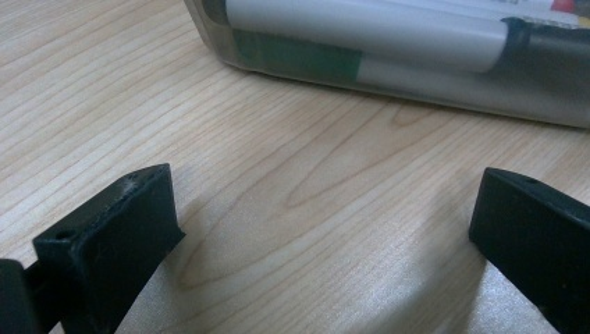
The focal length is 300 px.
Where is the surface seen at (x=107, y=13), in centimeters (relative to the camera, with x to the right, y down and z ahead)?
(-8.7, -7.1, 13.9)

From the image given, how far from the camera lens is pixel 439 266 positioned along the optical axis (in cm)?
9.6

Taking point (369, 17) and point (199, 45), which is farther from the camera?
point (199, 45)

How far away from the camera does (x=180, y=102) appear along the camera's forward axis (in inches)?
4.69

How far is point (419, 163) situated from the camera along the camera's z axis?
110mm

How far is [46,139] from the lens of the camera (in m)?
0.111

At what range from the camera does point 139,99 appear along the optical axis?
0.119 meters

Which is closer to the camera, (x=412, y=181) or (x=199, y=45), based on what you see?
(x=412, y=181)

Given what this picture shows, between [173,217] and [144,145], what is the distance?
0.141ft

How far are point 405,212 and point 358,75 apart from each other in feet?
0.166

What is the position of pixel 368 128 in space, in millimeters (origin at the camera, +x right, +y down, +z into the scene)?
(28, -15, 116)

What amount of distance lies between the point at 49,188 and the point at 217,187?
5.8 centimetres

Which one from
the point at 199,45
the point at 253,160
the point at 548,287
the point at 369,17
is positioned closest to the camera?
the point at 548,287

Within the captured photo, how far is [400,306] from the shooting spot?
91mm

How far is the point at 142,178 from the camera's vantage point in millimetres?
73

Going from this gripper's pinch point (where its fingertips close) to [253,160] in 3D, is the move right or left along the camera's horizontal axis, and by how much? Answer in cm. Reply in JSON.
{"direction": "left", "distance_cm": 2.4}

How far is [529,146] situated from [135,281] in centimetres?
13.8

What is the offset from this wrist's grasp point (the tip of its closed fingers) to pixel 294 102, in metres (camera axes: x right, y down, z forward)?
(-0.010, -0.033, 0.006)

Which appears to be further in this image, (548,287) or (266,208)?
(266,208)

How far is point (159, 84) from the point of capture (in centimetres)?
12.2

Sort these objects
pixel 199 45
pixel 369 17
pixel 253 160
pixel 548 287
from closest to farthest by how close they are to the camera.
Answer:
1. pixel 548 287
2. pixel 369 17
3. pixel 253 160
4. pixel 199 45

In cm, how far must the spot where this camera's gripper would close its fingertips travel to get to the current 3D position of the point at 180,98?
6.6

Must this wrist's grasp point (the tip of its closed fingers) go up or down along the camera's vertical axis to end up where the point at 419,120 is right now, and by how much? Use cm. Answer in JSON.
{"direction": "up", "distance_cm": 2.6}

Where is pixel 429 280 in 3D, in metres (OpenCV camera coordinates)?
(0.042, 0.035, 0.094)

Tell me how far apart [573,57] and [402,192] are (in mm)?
61

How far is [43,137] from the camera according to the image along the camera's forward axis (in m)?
0.112
